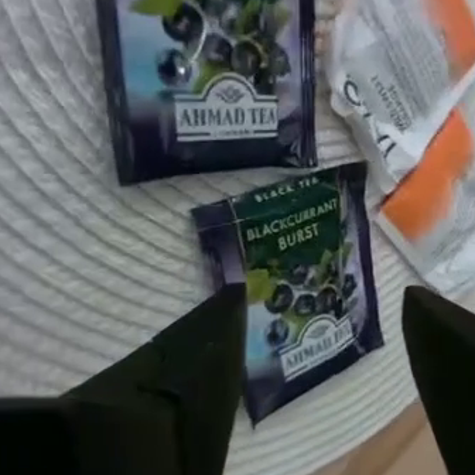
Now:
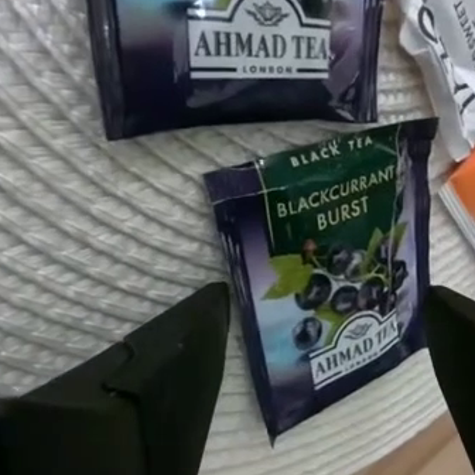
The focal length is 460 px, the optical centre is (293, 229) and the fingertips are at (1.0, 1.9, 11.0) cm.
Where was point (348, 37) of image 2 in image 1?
[290, 105]
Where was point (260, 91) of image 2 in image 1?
[228, 148]
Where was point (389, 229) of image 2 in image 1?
[337, 248]
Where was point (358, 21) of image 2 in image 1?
[297, 94]
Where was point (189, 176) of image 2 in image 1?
[177, 212]
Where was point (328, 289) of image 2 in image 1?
[291, 296]
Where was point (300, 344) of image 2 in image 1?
[271, 342]
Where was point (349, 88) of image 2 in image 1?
[294, 142]
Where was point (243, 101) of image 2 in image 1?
[216, 155]
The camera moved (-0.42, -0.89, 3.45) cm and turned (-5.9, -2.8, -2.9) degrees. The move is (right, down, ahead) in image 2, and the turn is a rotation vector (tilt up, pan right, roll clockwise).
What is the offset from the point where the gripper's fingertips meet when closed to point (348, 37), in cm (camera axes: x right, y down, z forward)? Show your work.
Same point in image 1: (290, 105)
Lens distortion: small
Corrected for the turn = (290, 105) rotated by (5.9, 2.8, 2.9) degrees = (321, 53)
Parallax in x = 321 − 348 = -27 px
Pixels from centre = 321 − 293 = 28 px
Depth = (focal length × move right − pixels from centre × move ahead) ÷ parallax = (460 × (-0.42) − 28 × 3.45) ÷ (-27) = (-193.2 − 96.6) ÷ (-27) = -289.8 ÷ (-27) = 10.7 cm
Right of the camera = (x − centre x) × depth ÷ focal length = (348 − 293) × 10.7 ÷ 460 = 1.3 cm
Down from the camera = (y − centre y) × depth ÷ focal length = (37 − 229) × 10.7 ÷ 460 = -4.5 cm
From the fingertips = (right, down, depth) − fingertips = (1.3, -4.5, 10.7) − (1.0, 1.9, 11.0) = (0.3, -6.4, -0.3) cm
Would closing now pinch that exact spot? no
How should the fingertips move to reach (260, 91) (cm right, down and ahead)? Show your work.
Same point in image 1: (228, 148)
Lens distortion: small
Corrected for the turn = (228, 148) rotated by (5.9, 2.8, 2.9) degrees = (255, 96)
Parallax in x = 255 − 260 = -5 px, too small to triangulate
Depth by eye ≈ 9.1 cm
Right of the camera = (x − centre x) × depth ÷ focal length = (260 − 293) × 9.1 ÷ 460 = -0.7 cm
Down from the camera = (y − centre y) × depth ÷ focal length = (91 − 229) × 9.1 ÷ 460 = -2.7 cm
From the fingertips = (right, down, depth) − fingertips = (-0.7, -2.7, 9.1) − (1.0, 1.9, 11.0) = (-1.7, -4.6, -1.9) cm
Would closing now pinch that exact spot? no
